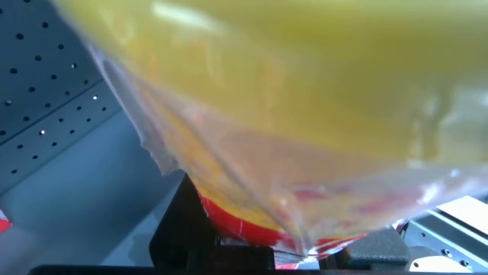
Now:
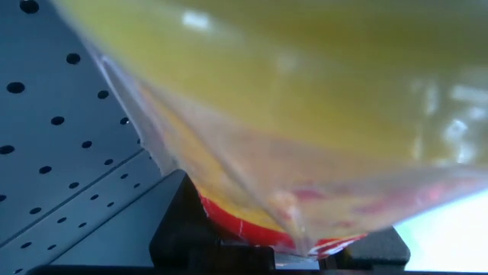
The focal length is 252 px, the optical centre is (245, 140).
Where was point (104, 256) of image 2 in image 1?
[87, 151]
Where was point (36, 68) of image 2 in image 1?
[52, 18]
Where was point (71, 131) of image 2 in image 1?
[66, 56]
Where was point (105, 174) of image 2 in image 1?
[84, 92]
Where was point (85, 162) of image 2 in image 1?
[73, 79]
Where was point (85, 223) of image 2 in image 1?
[73, 131]
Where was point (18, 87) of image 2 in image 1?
[45, 26]
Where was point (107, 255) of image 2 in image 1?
[89, 150]
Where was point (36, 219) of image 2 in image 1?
[47, 115]
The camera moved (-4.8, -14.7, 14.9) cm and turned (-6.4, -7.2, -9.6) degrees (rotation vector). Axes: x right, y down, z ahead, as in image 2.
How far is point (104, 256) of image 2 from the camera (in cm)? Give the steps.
Match in image 1: (87, 151)
Lens distortion: small
Corrected for the turn = (87, 151) rotated by (6.4, 7.2, 9.6) degrees = (130, 101)
Parallax in y = 101 - 256 = -155 px
Pixels from centre = 101 - 140 = -39 px
Depth = (focal length * move down - pixels from centre * move ahead) / parallax = (252 * (-14.7) - (-39) * 14.9) / (-155) = (-3704.4 - (-581.1)) / (-155) = -3123.3 / (-155) = 20.2 cm
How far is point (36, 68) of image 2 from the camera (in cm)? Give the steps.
Match in image 1: (52, 18)
Lens distortion: small
Corrected for the turn = (52, 18) rotated by (6.4, 7.2, 9.6) degrees = (111, -35)
Parallax in y = -35 - 68 = -103 px
Pixels from centre = -35 - 140 = -175 px
Depth = (focal length * move down - pixels from centre * move ahead) / parallax = (252 * (-14.7) - (-175) * 14.9) / (-103) = (-3704.4 - (-2607.5)) / (-103) = -1096.9 / (-103) = 10.6 cm
